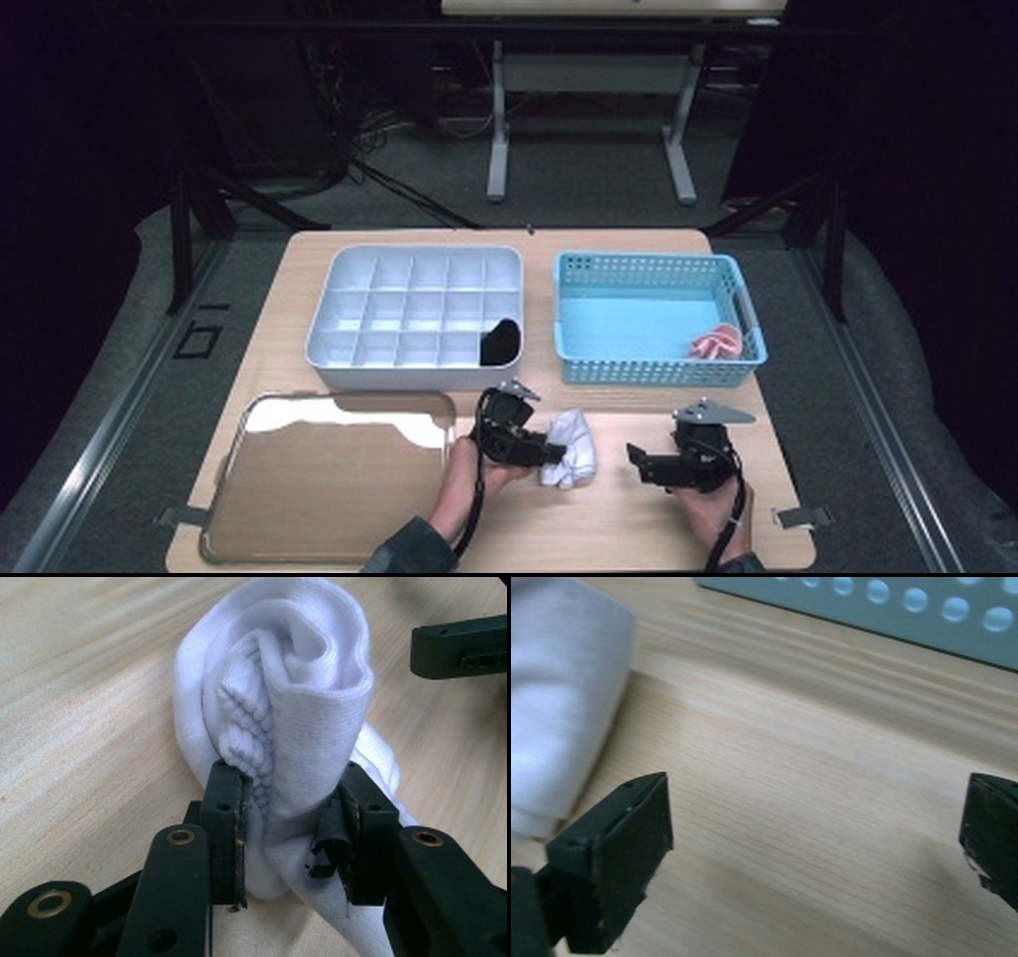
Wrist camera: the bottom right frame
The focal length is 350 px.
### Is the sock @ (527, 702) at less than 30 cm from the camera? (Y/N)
Y

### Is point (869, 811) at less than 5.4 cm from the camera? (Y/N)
N

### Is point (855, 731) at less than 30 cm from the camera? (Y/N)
Y

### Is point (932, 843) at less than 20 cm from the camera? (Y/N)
Y

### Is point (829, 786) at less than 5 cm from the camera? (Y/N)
N

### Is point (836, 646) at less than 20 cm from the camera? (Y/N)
Y

